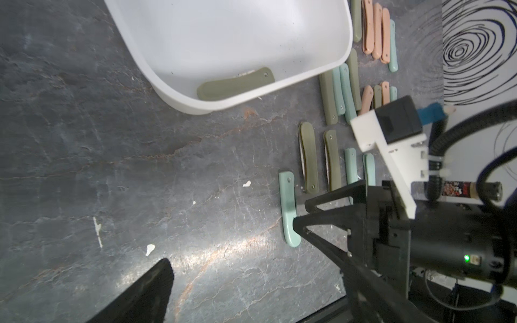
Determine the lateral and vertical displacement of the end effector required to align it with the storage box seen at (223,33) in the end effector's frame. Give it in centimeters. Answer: Left 3.7 cm; up 11.9 cm.
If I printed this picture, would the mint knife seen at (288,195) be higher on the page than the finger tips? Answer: Yes.
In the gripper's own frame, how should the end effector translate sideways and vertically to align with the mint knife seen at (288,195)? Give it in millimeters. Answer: Right 44 mm; down 59 mm.
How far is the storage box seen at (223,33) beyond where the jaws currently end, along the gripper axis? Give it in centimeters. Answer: 18.9 cm.
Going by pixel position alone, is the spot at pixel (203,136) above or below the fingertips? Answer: Above.
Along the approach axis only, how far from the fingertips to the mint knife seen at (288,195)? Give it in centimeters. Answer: 13.7 cm.
